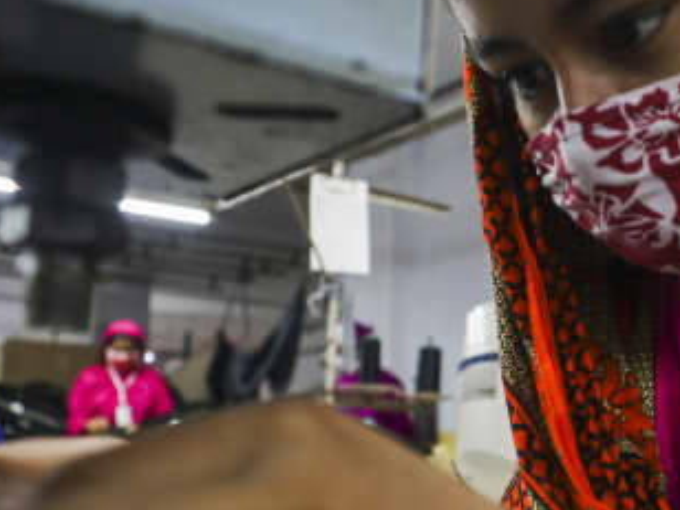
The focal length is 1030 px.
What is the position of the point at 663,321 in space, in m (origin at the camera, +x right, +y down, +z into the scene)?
(0.31, 0.06, 0.96)

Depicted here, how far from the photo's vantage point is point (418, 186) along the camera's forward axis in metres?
8.85

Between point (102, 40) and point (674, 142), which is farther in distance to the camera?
point (674, 142)

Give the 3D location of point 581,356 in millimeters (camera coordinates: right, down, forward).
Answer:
(223, 94, 932)

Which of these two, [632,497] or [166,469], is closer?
[166,469]

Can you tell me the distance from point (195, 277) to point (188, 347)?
22.6 ft

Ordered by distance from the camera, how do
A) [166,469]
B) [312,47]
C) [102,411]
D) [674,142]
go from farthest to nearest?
[102,411]
[674,142]
[312,47]
[166,469]

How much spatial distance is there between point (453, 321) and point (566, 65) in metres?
7.98

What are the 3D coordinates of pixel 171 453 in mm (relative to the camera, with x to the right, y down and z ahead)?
(-43, 53, 294)

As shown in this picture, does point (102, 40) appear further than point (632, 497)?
No

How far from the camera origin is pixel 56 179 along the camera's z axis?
1.20 feet

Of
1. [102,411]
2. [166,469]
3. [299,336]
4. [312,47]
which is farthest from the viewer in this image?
[102,411]

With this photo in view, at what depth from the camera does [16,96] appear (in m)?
0.36

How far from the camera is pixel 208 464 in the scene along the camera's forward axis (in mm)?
290

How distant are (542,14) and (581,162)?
0.12m

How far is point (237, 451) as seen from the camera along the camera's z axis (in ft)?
0.95

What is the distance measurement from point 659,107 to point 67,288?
1.56 feet

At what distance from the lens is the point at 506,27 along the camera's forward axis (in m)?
0.72

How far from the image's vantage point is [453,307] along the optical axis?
8654 millimetres

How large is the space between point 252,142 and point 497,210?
0.61 m

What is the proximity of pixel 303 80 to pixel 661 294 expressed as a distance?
2.33ft

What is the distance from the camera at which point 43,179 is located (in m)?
0.37

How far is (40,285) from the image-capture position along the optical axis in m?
0.37
